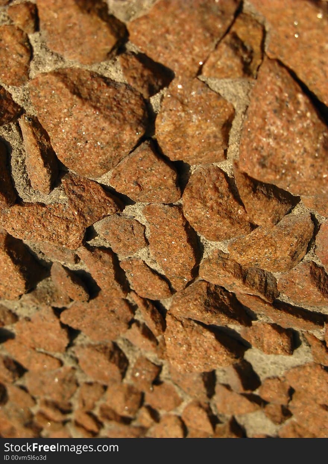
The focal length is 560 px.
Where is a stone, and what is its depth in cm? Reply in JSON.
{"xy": [88, 118], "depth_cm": 10.7}
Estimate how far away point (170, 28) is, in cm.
9.7
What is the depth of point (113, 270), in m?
0.134
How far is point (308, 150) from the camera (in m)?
0.101
